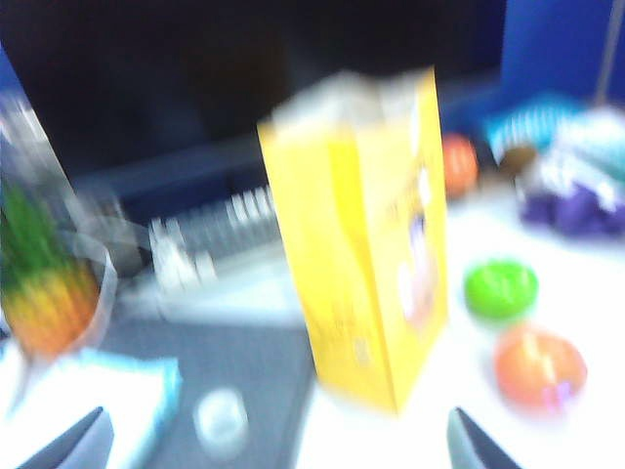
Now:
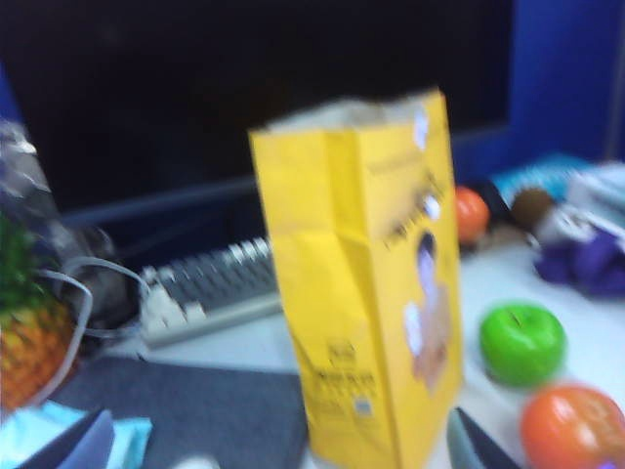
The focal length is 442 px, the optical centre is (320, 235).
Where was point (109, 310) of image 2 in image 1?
[124, 263]
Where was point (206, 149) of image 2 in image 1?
[206, 111]
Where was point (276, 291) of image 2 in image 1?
[279, 243]
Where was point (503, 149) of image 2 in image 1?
[496, 90]
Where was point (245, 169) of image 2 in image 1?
[245, 129]
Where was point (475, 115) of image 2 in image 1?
[469, 65]
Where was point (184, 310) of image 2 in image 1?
[195, 265]
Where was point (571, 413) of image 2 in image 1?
[536, 359]
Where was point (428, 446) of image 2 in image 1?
[416, 382]
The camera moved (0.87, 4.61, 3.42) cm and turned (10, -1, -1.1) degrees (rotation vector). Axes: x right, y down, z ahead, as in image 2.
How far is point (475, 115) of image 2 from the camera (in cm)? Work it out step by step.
Same point in image 1: (469, 65)
Lens distortion: small
With the camera's turn undone = (469, 65) rotated by (-10, 1, 1.1) degrees = (473, 151)
Disparity in y = 151 - 115 = 36 px
Pixels from centre = 151 - 235 = -84 px
Depth = (focal length * move down - pixels from centre * move ahead) / disparity = (442 * 4.61 - (-84) * 3.42) / 36 = (2037.62 - (-287.28)) / 36 = 2324.9 / 36 = 64.6 cm
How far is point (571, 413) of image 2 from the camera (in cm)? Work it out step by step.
Same point in image 1: (536, 359)
Lens distortion: small
With the camera's turn undone = (536, 359) rotated by (-10, 1, 1.1) degrees = (558, 454)
Disparity in y = 454 - 413 = 41 px
Pixels from centre = 454 - 235 = 219 px
Depth = (focal length * move down - pixels from centre * move ahead) / disparity = (442 * 4.61 - 219 * 3.42) / 41 = (2037.62 - 748.98) / 41 = 1288.64 / 41 = 31.4 cm
